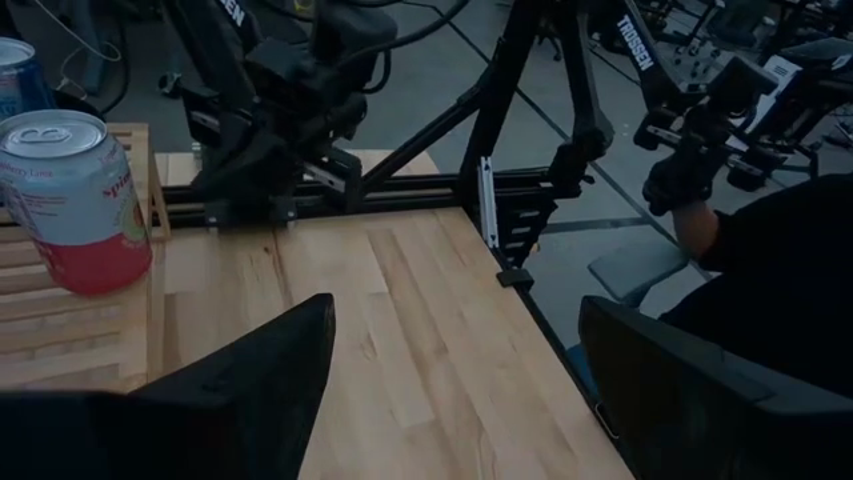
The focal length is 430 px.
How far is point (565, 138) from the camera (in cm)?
317.9
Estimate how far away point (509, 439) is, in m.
0.493
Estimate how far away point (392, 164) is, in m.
0.670
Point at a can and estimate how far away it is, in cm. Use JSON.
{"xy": [67, 180], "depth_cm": 25.9}
